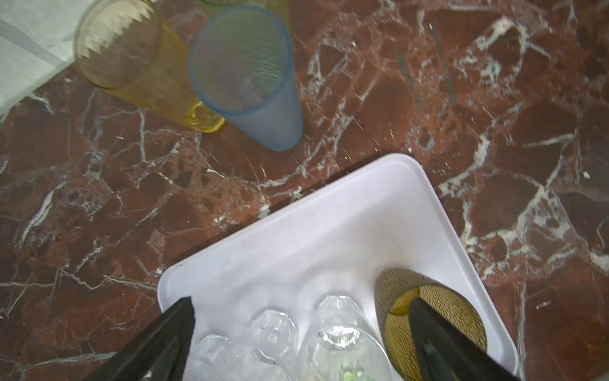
How far is the tray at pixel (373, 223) from where the picture was taken (cm)? No need to be exact. Tell me briefly.

The depth is 27 centimeters.

How far sideways must you move the gripper to be aligned with the tray (cm)? No need to be exact. Tell me briefly.

It's 9 centimeters to the right.

